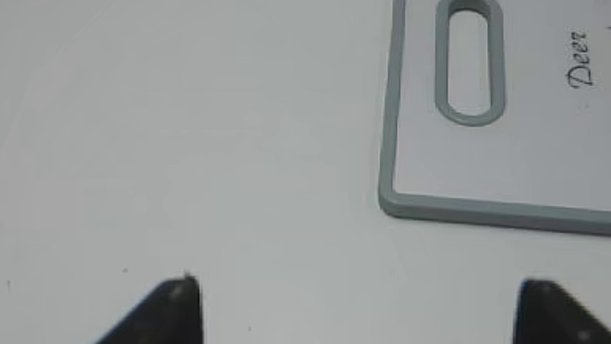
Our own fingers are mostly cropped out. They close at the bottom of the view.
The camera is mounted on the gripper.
Q1. Is the board near (543, 203) still farther away than 11 cm along the line the tool tip is pointing?
A. No
B. Yes
A1. B.

Q2. How far do I need to slide sideways to line up with the board near (543, 203)?
A. 9.9 cm left
B. 9.9 cm right
A2. B.

